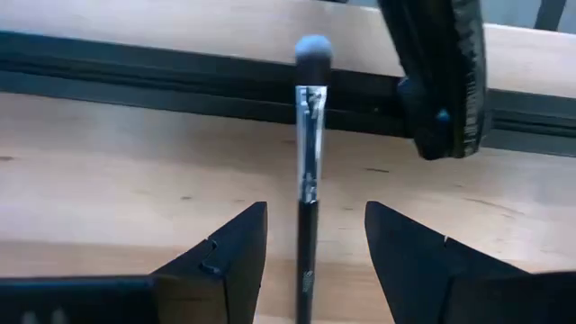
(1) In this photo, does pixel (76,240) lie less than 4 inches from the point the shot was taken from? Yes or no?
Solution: No
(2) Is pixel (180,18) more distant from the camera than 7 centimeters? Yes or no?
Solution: Yes
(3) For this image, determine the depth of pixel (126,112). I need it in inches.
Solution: Close to 4.4 inches.
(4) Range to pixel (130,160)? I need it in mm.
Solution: It's about 118 millimeters away.
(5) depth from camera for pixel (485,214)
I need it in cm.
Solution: It's roughly 12.3 centimeters from the lens.
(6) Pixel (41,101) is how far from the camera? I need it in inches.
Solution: Roughly 4.4 inches.
